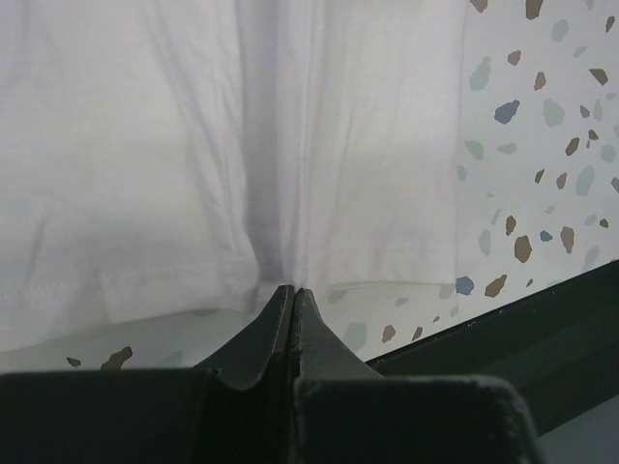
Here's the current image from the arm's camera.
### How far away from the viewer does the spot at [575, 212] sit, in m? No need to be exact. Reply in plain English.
The camera is separated from the spot at [575, 212] by 0.26 meters.

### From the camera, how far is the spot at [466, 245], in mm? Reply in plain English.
From the lens, the spot at [466, 245] is about 229 millimeters away.

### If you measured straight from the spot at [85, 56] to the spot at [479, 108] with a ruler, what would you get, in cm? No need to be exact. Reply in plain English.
The vector from the spot at [85, 56] to the spot at [479, 108] has a length of 20 centimeters.

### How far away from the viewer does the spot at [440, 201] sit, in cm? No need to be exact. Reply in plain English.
In camera coordinates, the spot at [440, 201] has a depth of 21 centimeters.

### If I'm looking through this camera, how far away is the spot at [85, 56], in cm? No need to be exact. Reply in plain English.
The estimated depth of the spot at [85, 56] from the camera is 15 centimeters.

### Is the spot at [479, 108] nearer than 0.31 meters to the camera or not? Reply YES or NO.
YES.

